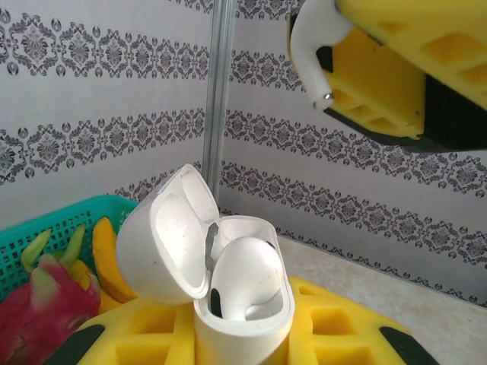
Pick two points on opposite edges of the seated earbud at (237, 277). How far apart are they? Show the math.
Real size ~ 1.5 cm
Edge pixels: (212, 274), (281, 284)
Apparent size = sqrt((281 - 212)**2 + (284 - 274)**2) = 70 px
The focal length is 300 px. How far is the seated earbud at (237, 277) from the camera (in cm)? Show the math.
Depth = focal length * real size / apparent size = 300 * 1.5 / 70 = 6.4 cm
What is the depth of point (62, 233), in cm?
45.2
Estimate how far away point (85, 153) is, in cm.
47.4
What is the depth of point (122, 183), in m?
0.559
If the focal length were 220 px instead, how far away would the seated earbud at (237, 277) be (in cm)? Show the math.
Depth = focal length * real size / apparent size = 220 * 1.5 / 70 = 4.7 cm
